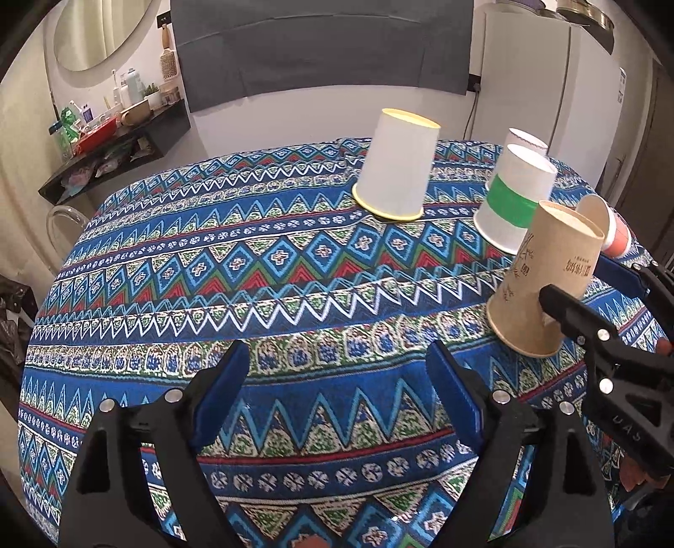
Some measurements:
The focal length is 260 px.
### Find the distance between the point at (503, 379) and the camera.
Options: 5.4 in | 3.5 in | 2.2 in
5.4 in

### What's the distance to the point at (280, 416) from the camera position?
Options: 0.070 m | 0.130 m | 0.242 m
0.130 m

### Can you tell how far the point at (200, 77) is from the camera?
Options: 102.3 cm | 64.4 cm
64.4 cm

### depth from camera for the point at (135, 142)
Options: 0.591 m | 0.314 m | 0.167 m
0.591 m

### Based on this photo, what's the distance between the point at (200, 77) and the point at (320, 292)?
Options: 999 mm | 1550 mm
999 mm

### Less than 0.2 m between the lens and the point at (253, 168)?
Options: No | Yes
No

